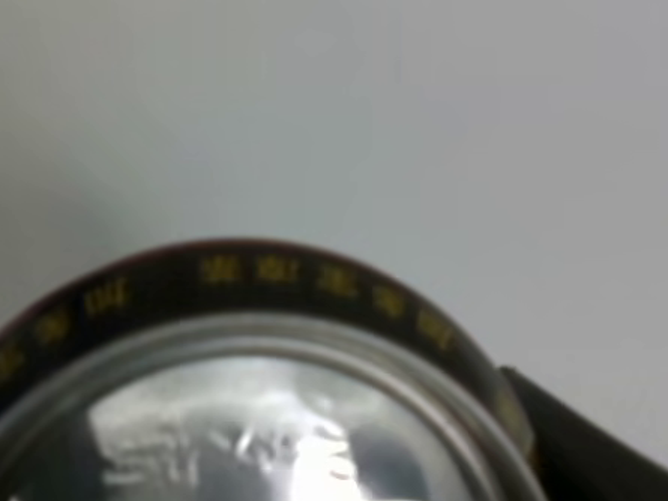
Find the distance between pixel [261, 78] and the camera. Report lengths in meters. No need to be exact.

0.33

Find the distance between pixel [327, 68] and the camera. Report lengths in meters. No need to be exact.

0.33

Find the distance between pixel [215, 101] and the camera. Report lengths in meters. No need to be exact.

0.32

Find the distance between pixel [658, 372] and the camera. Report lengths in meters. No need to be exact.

0.31

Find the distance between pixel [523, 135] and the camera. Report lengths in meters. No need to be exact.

0.33

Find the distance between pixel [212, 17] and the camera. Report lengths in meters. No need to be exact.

0.33

